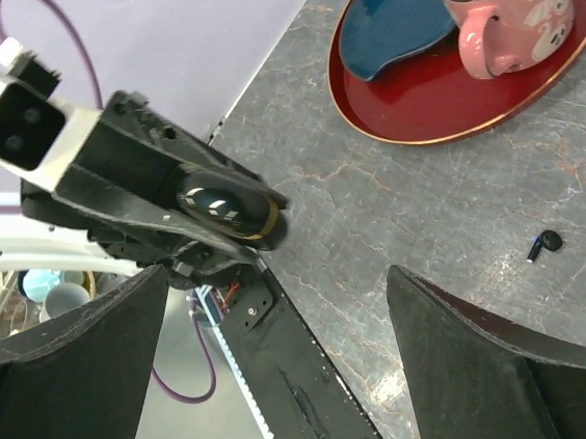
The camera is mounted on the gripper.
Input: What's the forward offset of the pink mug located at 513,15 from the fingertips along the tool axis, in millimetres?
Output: Looks like 249 mm.
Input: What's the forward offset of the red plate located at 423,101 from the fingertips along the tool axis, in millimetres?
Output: Looks like 313 mm.
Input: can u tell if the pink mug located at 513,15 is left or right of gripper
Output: Hmm, right.
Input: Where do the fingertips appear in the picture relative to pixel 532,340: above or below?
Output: The fingertips appear above pixel 532,340 in the picture.
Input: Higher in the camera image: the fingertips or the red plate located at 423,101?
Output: The red plate located at 423,101 is higher in the camera image.
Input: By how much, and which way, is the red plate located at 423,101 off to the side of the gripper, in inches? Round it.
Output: 6 in right.
